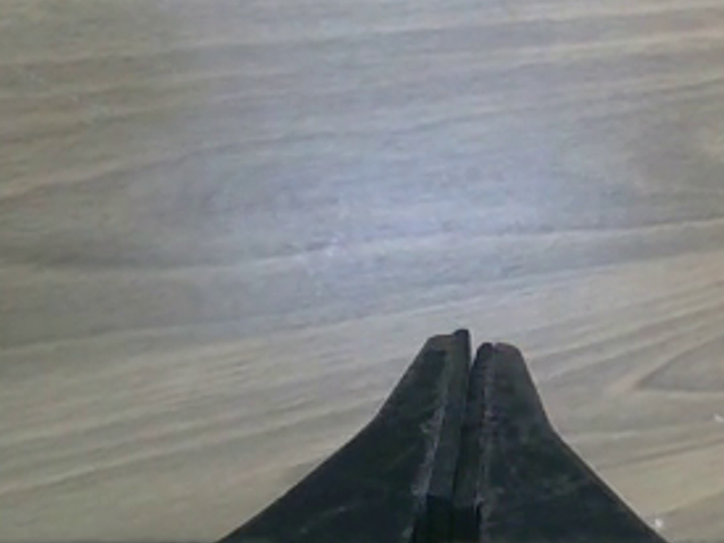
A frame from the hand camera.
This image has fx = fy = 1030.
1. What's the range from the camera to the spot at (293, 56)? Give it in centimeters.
21.4 cm.
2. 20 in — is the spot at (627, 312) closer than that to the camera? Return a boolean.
True
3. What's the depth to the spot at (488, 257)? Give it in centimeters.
24.6 cm.
